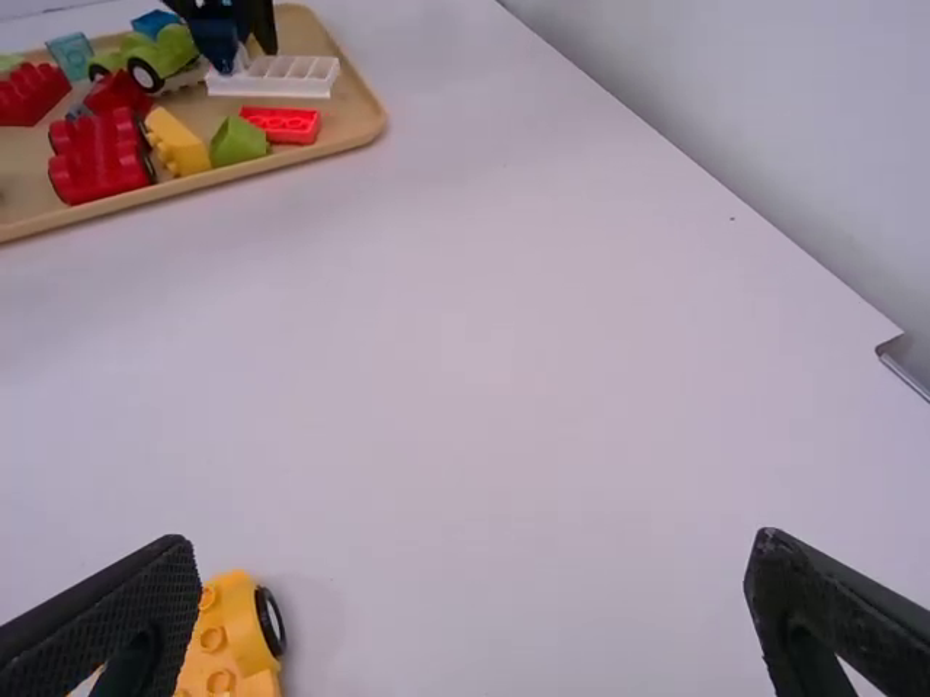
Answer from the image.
The tray at (353, 119) stays put; if you carried the yellow block at (179, 148) there, would you move it right or left across the image?
Answer: right
Is the yellow block at (179, 148) too wide to go between the gripper's fingers at their full opening of 0.5 inches?
Answer: yes
